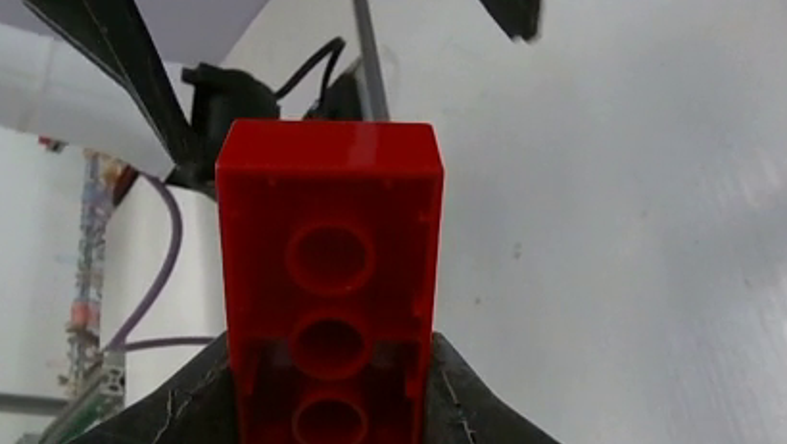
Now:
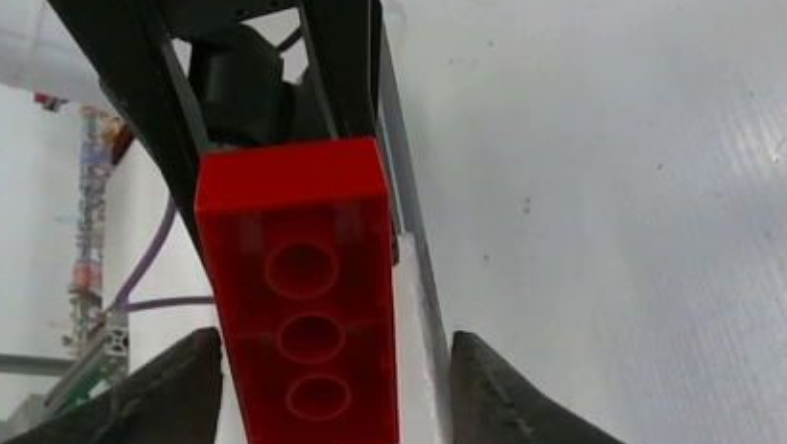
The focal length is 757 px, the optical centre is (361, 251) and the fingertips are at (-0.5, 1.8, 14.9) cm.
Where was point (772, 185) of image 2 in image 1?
[751, 235]
